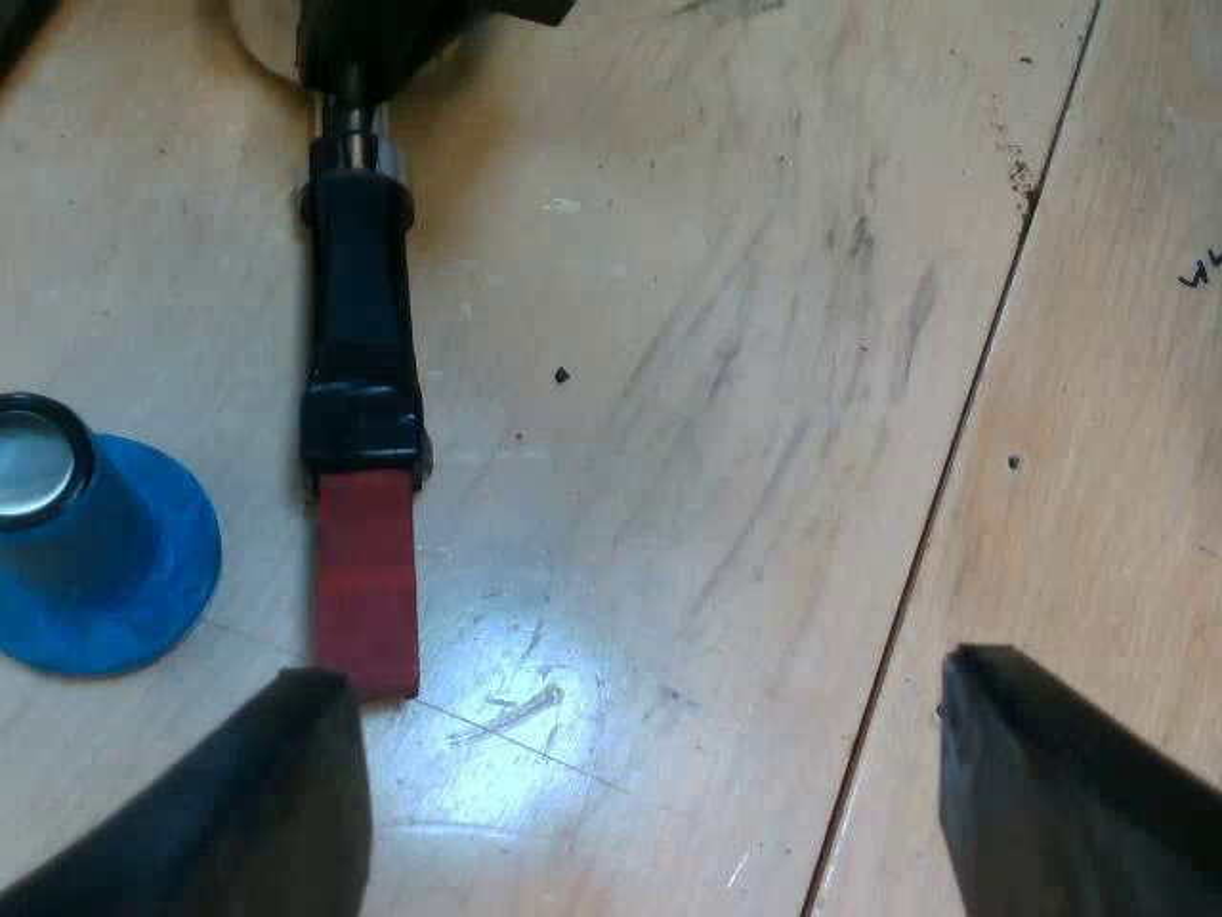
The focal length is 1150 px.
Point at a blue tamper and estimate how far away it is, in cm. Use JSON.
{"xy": [107, 526], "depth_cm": 20.4}
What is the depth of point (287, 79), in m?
0.294
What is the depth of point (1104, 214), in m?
0.338
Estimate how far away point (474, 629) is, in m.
0.263
